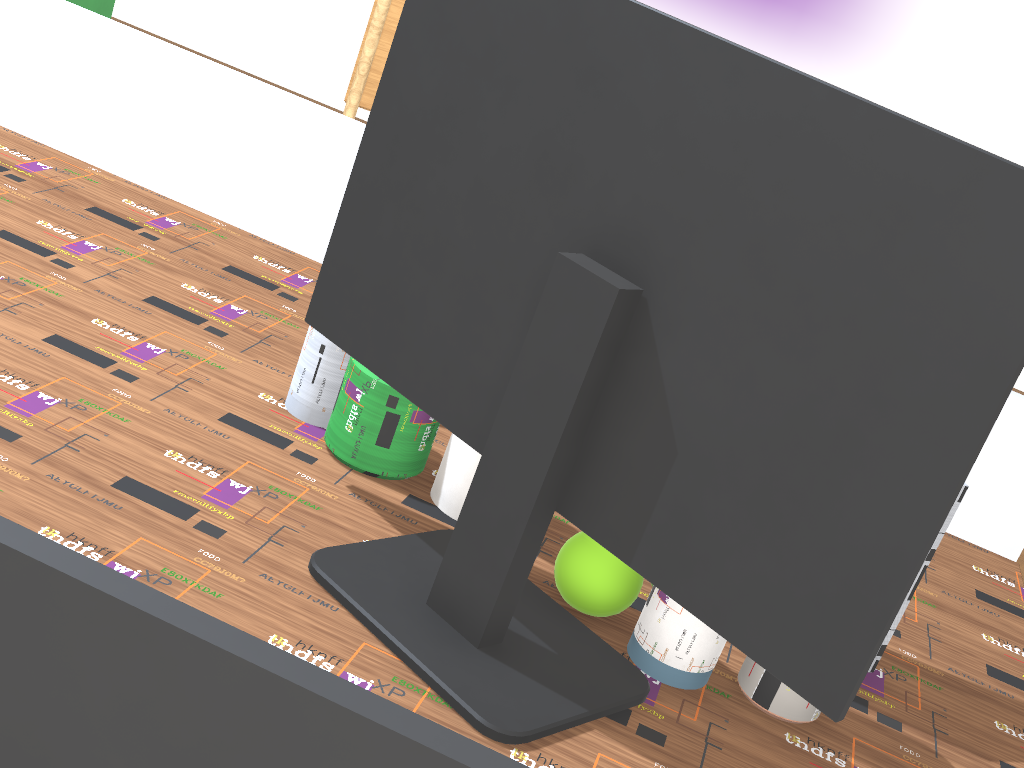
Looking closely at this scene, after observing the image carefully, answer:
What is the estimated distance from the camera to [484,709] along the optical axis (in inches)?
34.78

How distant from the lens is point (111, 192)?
1607 millimetres

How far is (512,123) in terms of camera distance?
0.947 meters

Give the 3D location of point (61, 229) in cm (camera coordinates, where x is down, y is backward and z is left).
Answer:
(-16.0, -144.0, 46.5)

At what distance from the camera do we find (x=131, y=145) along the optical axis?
1.726 metres

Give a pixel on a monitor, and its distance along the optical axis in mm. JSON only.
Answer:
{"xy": [662, 344], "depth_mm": 870}

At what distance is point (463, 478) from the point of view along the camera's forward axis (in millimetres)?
1129

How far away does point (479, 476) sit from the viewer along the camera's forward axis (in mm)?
941

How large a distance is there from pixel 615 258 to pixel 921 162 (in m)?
0.212

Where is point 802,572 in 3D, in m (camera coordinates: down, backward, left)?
(0.109, -0.809, -0.169)

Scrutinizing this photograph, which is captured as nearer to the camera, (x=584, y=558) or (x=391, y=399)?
(x=584, y=558)

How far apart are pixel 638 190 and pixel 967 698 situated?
565 mm

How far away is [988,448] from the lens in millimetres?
1553

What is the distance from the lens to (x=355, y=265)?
1.056m

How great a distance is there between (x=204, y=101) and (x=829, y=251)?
1085 mm

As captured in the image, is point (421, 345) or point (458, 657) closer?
point (458, 657)

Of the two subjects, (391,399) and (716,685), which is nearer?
(716,685)

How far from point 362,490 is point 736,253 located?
0.425 m
